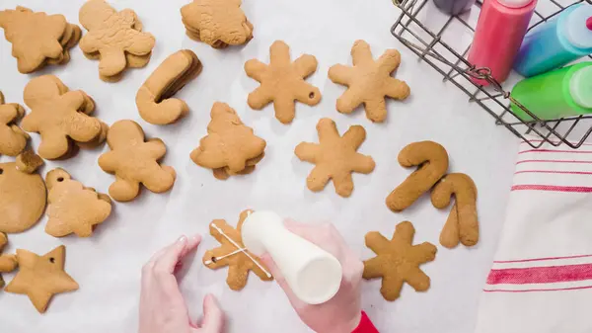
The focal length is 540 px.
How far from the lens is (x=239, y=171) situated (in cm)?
80

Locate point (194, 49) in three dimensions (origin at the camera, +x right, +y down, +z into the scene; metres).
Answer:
(-0.16, -0.18, 0.84)

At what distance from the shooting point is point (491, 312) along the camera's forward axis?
2.50 ft

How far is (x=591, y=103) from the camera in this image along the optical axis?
59cm

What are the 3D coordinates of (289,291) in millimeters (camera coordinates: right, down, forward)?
(-8, 153, 655)

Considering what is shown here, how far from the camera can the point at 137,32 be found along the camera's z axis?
0.82m

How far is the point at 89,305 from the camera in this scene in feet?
2.65

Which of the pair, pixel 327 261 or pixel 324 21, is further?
pixel 324 21

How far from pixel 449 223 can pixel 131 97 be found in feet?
1.71

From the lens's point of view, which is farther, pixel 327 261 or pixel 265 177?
pixel 265 177

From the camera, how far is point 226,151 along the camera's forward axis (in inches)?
30.7

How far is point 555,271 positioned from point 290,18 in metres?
0.54

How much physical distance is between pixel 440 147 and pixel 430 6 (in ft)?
0.73

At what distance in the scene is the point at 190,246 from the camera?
798mm

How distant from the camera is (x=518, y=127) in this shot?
80cm

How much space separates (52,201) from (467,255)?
0.61 metres

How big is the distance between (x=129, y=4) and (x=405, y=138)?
1.59 feet

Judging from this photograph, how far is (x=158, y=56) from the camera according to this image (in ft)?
2.77

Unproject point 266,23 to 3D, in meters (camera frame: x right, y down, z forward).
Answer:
(-0.05, -0.23, 0.85)

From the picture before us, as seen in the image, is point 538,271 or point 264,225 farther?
point 538,271

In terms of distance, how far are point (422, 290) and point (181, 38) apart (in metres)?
0.53
